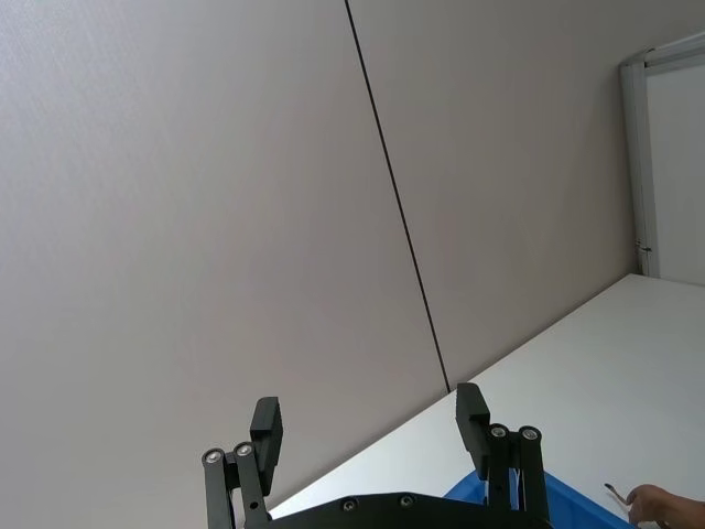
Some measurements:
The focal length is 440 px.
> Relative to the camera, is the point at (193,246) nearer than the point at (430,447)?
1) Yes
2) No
1
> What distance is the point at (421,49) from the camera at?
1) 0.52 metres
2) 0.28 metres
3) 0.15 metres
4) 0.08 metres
1
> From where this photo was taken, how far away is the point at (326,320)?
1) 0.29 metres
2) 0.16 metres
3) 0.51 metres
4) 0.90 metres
3
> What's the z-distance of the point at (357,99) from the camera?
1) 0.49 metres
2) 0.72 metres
1
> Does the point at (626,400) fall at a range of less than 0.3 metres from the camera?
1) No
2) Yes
1
